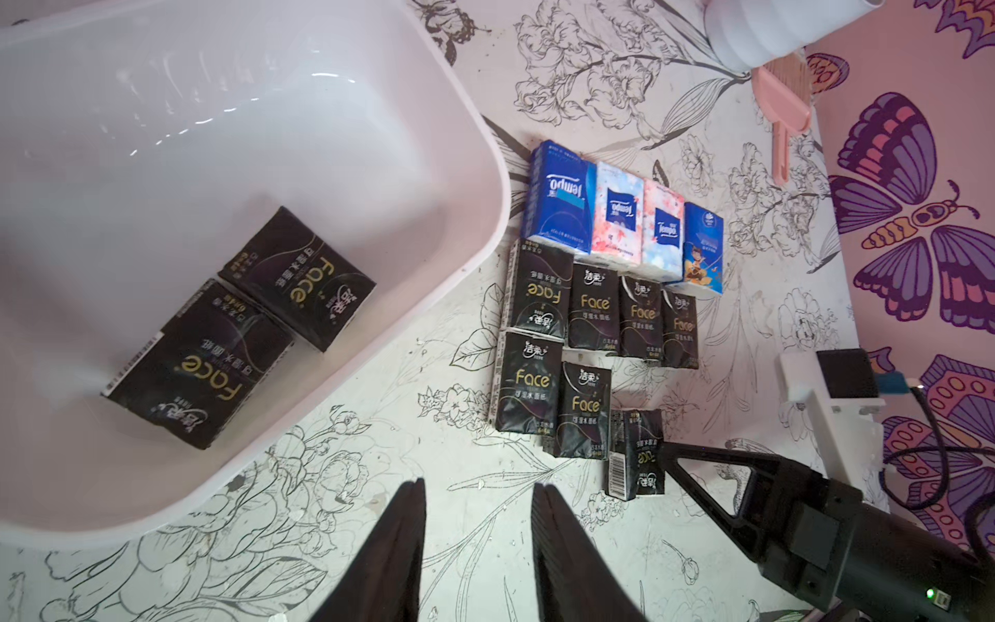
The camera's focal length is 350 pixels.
After going 4 in forward, am I still short of the storage box at [376, 107]? (yes/no)

yes

how to center the jaws on the storage box at [376, 107]? left or right, up or down, how much
Reply in plain English.

The offset is 2.8 in left and 3.7 in up.

